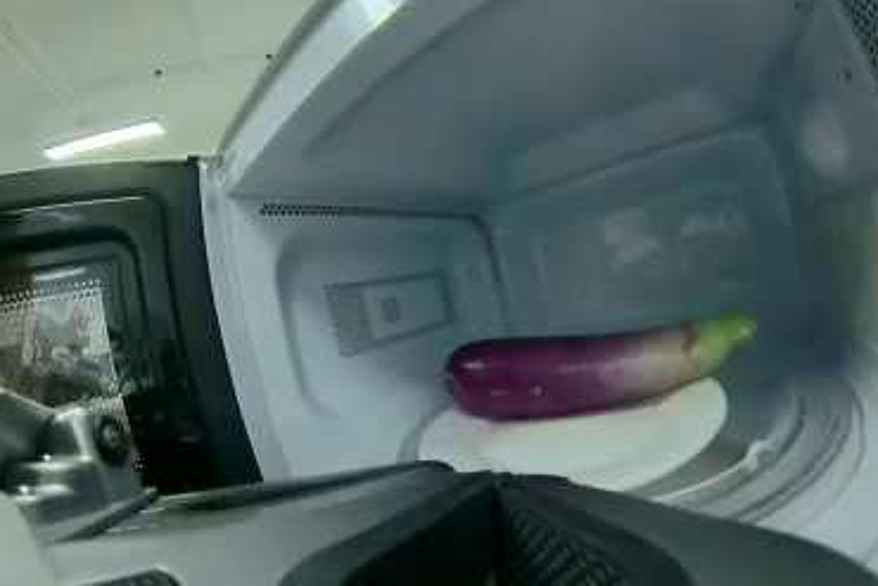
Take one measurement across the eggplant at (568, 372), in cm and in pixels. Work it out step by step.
Actual size: about 14.1 cm
Edges: (447, 385), (721, 358)
Size in pixels = sqrt((721 - 447)^2 + (385 - 358)^2) = 275 px
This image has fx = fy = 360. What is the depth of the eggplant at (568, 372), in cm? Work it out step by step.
Depth = focal length * actual size / size in pixels = 360 * 14.1 / 275 = 18.5 cm
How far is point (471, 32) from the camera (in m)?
0.101
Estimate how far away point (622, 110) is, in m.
0.218
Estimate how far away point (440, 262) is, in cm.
33.7
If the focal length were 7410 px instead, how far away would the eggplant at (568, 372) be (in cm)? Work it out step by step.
Depth = focal length * actual size / size in pixels = 7410 * 14.1 / 275 = 379.9 cm
